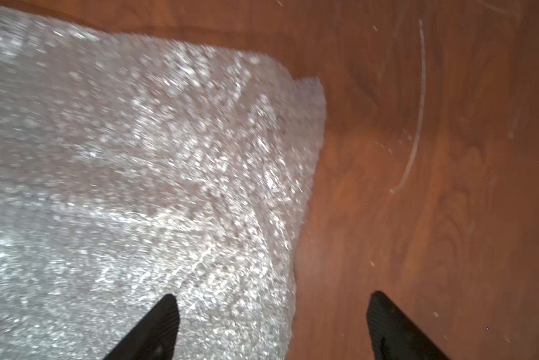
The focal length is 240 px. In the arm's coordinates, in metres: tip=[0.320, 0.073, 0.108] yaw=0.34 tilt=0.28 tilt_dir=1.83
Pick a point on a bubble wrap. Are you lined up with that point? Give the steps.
Bubble wrap: pixel (128, 154)
Spot straight below the gripper: (273, 214)
Error right in the image ≈ -0.106 m
Error up in the image ≈ 0.044 m
Image right, in the arm's axes = (cos(yaw), sin(yaw)) = (cos(0.34), sin(0.34)) = (0.943, 0.333)
Image up, in the arm's axes = (-sin(yaw), cos(yaw)) = (-0.333, 0.943)
Move = error right · image right + error up · image up = -0.106 · (0.943, 0.333) + 0.044 · (-0.333, 0.943) = (-0.115, 0.006) m
Goal = tip + move = (0.320, 0.073) + (-0.115, 0.006) = (0.205, 0.079) m
Length of the move = √((-0.115)² + 0.006²) = 0.115 m
Lined up (within 0.02 m)? 0.115 ≥ 0.02, so no
